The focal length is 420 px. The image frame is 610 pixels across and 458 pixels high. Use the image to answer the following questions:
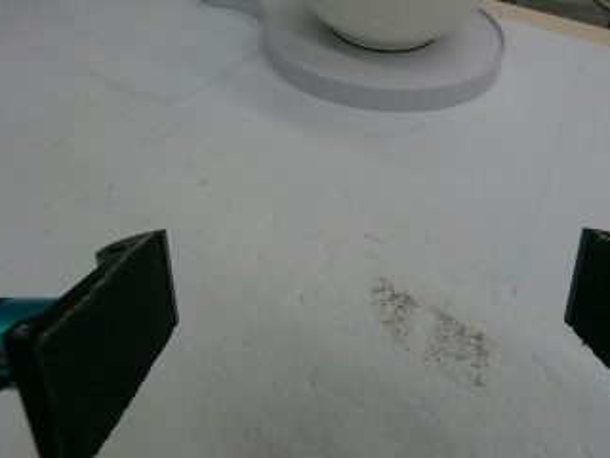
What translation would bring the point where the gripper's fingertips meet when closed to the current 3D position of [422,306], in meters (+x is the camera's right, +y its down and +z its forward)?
(0.032, 0.024, 0.050)

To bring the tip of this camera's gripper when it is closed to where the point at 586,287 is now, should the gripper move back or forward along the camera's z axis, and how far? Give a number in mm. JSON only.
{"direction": "back", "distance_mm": 27}

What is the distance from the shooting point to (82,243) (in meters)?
0.18

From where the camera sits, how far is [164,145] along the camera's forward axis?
224 mm

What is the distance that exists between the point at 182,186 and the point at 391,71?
0.469 ft

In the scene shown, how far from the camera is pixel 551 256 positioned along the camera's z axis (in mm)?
177

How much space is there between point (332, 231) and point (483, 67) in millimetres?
161

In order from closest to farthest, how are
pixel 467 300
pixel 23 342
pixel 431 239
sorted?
pixel 23 342 → pixel 467 300 → pixel 431 239

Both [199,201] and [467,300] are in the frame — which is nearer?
[467,300]

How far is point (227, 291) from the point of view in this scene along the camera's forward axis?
16.6cm

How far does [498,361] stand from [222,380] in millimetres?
99

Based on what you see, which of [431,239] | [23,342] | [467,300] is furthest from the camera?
[431,239]

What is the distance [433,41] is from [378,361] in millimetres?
226

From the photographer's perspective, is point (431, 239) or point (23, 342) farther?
point (431, 239)

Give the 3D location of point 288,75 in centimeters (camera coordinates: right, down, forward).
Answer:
(-1.0, -9.8, 26.5)

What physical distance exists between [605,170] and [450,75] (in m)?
0.10

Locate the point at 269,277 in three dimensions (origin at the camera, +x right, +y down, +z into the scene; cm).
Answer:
(-1.4, 2.0, 17.1)

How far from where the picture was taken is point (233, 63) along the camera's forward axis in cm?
27.9

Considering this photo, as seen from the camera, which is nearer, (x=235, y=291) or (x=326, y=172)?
(x=235, y=291)

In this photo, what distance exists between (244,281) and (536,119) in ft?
0.66

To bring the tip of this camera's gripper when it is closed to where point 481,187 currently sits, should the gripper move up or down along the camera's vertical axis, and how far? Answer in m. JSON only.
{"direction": "up", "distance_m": 0.027}

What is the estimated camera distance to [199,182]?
0.21m

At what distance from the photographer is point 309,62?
256mm

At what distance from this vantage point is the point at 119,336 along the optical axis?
0.239 ft

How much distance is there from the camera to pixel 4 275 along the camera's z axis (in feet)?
0.56

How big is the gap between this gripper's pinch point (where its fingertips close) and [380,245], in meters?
0.07

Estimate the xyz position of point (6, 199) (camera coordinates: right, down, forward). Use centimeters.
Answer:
(-13.9, -1.4, 19.9)
